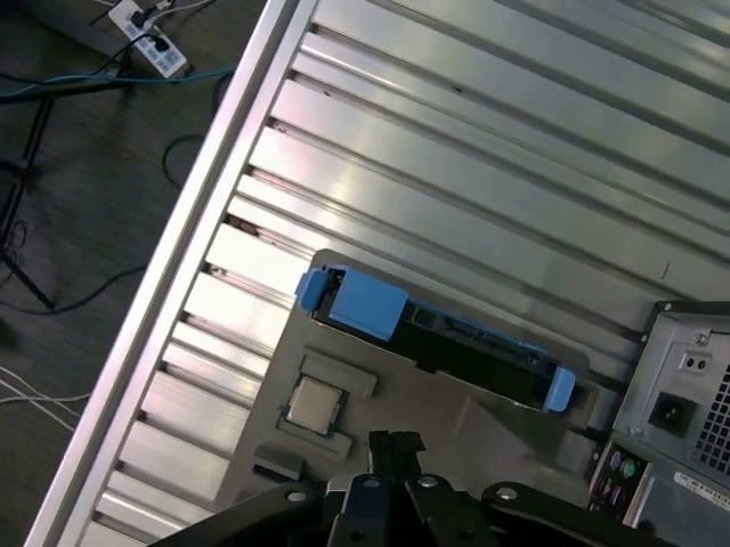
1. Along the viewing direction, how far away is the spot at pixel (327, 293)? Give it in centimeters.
18.1
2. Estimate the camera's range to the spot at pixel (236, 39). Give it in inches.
47.2
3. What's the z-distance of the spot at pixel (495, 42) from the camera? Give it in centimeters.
34.5
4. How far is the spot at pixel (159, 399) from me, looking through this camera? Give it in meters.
0.334
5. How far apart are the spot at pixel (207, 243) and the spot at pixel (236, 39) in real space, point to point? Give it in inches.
42.5
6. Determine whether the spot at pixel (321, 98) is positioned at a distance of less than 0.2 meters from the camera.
no
